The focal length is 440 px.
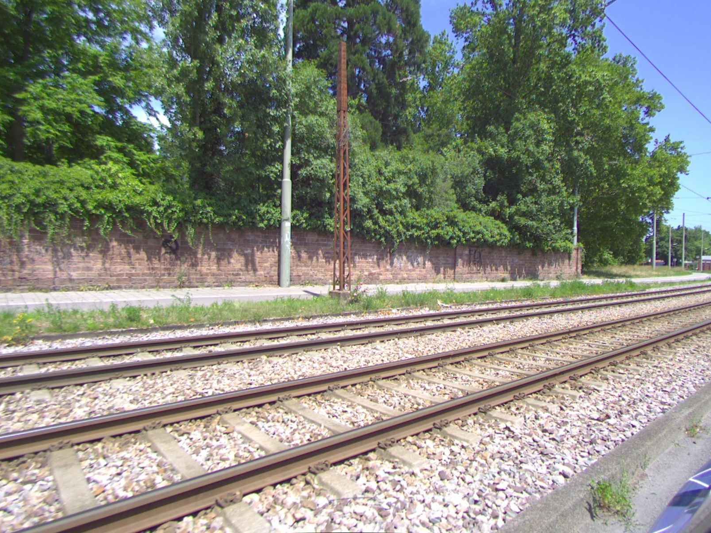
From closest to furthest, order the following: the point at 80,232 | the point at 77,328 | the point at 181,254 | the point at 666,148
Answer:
the point at 77,328
the point at 80,232
the point at 181,254
the point at 666,148

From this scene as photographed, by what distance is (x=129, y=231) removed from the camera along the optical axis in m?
13.0

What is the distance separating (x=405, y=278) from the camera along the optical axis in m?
20.9

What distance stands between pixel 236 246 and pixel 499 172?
58.1 feet

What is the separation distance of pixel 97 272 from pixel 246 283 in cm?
467

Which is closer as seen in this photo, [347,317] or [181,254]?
[347,317]

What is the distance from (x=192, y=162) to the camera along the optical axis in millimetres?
14080

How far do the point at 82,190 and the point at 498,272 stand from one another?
2131cm

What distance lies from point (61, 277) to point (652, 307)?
18.1 metres

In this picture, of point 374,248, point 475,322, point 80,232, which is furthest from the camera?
point 374,248

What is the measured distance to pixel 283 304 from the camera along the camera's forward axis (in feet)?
36.1

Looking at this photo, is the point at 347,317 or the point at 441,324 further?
the point at 347,317

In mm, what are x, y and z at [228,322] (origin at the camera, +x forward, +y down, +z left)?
(9106, 1108, 2623)

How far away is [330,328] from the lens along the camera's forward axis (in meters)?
8.75

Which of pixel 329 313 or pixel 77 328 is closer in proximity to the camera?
pixel 77 328

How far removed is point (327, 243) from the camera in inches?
707

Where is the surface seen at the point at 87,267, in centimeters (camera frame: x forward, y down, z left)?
(1256, 3, 770)

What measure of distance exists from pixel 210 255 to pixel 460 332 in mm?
9505

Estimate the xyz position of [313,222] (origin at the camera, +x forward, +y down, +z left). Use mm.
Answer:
(16919, -1639, 1626)

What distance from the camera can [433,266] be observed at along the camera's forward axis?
2232 centimetres

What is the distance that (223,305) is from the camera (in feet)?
33.4

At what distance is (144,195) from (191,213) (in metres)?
1.55

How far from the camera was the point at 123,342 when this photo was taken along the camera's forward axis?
23.5 feet
